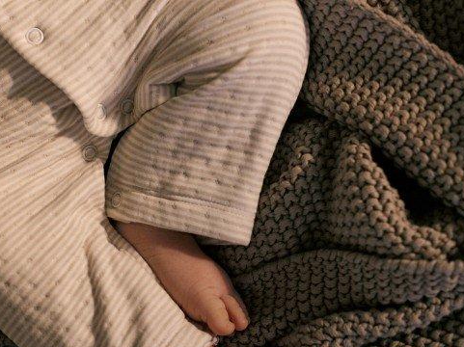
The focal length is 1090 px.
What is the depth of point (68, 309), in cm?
60.7
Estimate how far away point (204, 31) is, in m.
0.605
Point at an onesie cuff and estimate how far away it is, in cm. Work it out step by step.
Pixel: (181, 216)
Edges: (106, 200), (251, 229)
Span in pixels = √((251 − 106)² + (229 − 200)²) = 148 px
Real span ≈ 8.3 cm
Distance = focal length × real span ÷ span in pixels = 1090 × 8.3 ÷ 148 = 61.1 cm
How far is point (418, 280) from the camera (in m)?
0.577
